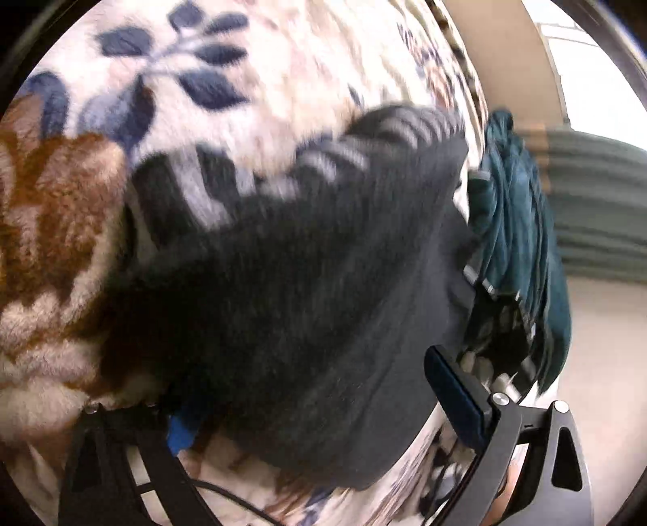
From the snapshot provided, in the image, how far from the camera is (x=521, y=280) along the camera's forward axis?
1.298ft

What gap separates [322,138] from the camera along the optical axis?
11.6 centimetres

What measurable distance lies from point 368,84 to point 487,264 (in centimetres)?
39.2

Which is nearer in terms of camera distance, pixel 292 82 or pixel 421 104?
pixel 292 82

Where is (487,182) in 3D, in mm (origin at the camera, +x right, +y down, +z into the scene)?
(303, -172, 371)

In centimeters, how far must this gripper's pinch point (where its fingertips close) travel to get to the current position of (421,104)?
27.2

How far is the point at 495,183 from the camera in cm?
42.4

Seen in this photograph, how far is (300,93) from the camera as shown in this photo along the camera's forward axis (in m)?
0.100

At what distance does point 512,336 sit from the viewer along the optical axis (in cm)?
24.5

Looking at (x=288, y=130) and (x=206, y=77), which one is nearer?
(x=206, y=77)

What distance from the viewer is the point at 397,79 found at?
0.178 meters

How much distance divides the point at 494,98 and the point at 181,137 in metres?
1.532

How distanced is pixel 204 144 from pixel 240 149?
0.016 metres

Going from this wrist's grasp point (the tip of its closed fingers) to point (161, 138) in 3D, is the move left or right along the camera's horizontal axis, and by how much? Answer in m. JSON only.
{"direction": "left", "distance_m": 0.055}

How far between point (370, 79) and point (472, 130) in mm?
425

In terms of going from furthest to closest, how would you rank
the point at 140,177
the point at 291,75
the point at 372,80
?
the point at 372,80
the point at 291,75
the point at 140,177

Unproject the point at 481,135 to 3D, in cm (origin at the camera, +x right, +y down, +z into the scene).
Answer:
(38.4, -34.3, 45.5)

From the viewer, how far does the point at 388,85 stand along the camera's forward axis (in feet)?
0.545

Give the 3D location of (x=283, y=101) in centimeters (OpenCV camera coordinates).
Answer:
(-2.0, -8.0, 9.4)

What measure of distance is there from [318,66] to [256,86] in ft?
0.166

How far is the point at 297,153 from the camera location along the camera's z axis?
4.19 inches

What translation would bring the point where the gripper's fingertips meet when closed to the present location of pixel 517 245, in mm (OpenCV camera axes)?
(399, -94, 272)

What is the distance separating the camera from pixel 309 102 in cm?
10.6

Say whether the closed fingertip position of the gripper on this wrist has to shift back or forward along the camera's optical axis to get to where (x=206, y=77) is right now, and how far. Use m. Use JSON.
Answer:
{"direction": "back", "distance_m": 0.066}

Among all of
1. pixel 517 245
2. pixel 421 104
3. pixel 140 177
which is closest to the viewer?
pixel 140 177

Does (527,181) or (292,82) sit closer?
(292,82)
